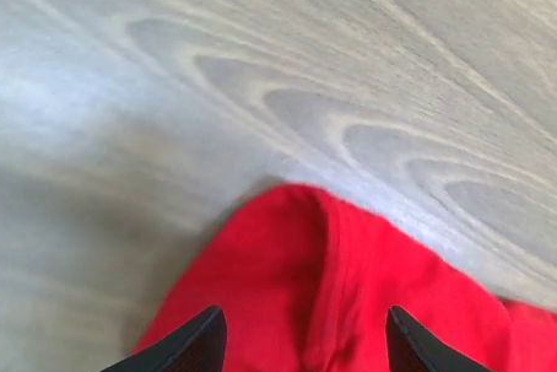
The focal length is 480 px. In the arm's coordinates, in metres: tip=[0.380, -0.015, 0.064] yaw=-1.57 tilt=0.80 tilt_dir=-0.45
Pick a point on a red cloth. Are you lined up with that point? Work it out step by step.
Red cloth: at (304, 270)
Spot straight below the gripper: (260, 287)
Offset right in the image ≈ 0.019 m
Offset up in the image ≈ 0.005 m
Image right, in the arm's axes = (cos(yaw), sin(yaw)) = (cos(-1.57), sin(-1.57)) = (0.001, -1.000)
Image up, in the arm's axes = (-sin(yaw), cos(yaw)) = (1.000, 0.001)
Move = offset right × image right + offset up × image up = 0.019 × (0.001, -1.000) + 0.005 × (1.000, 0.001) = (0.005, -0.019) m
Goal = tip + move = (0.380, -0.015) + (0.005, -0.019) = (0.385, -0.034) m
Length of the move = √(0.005² + (-0.019)²) = 0.01965 m
Lined up (within 0.02 m)? 0.01965 < 0.02, so yes
